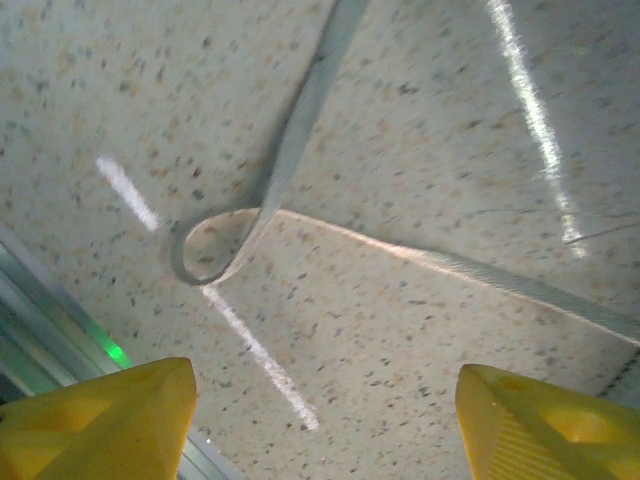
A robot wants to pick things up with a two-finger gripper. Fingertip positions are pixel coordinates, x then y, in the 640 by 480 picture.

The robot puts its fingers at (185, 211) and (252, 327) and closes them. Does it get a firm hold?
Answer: Yes

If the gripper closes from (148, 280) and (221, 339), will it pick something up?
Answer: No

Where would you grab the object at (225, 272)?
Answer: [[203, 239], [246, 298]]

